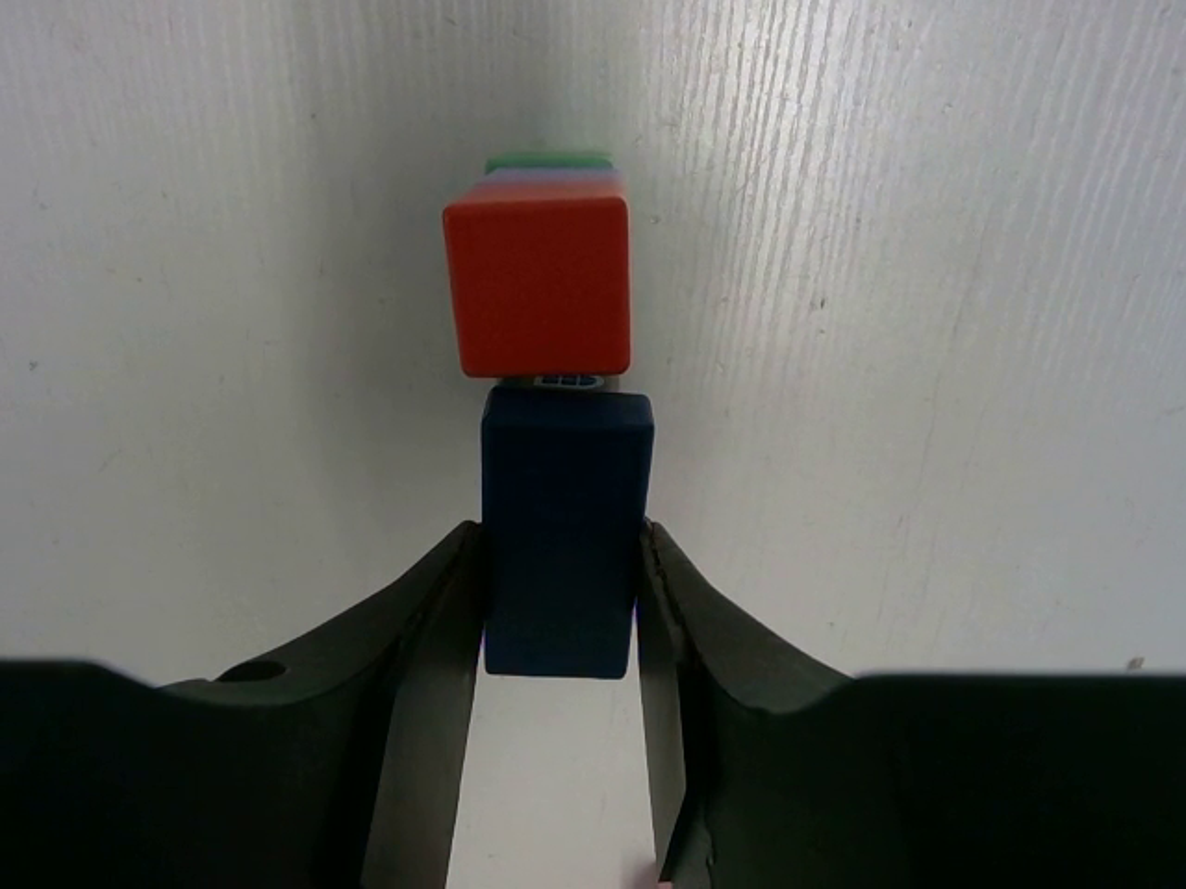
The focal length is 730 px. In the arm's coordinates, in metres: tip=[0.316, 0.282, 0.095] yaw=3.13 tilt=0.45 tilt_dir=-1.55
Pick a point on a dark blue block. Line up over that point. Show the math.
Dark blue block: at (566, 454)
Where the gripper would land: (562, 536)
Offset right in the image ≈ 0.002 m
Offset up in the image ≈ 0.022 m
Image right, in the arm's axes = (cos(yaw), sin(yaw)) = (cos(3.13), sin(3.13)) = (-1.000, 0.012)
Image up, in the arm's axes = (-sin(yaw), cos(yaw)) = (-0.012, -1.000)
Move = offset right * image right + offset up * image up = 0.002 * (-1.000, 0.012) + 0.022 * (-0.012, -1.000) = (-0.002, -0.022) m
New position = tip + move = (0.316, 0.282) + (-0.002, -0.022) = (0.314, 0.260) m
Distance to move = sqrt((-0.002)^2 + (-0.022)^2) = 0.022 m
Lined up already (within 0.02 m)? 0.022 >= 0.02, so no
